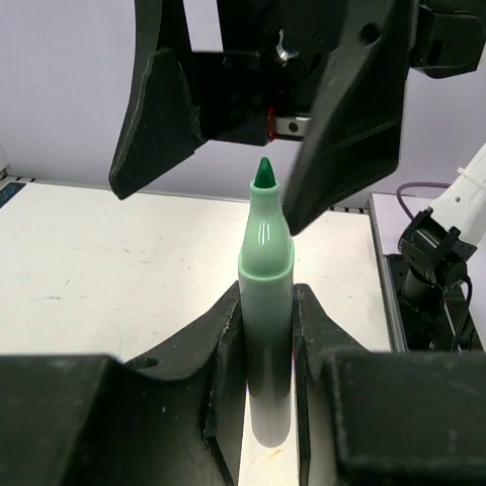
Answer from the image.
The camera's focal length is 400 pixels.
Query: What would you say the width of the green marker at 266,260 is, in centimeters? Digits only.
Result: 1.4
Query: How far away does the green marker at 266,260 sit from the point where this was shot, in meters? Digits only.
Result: 0.100
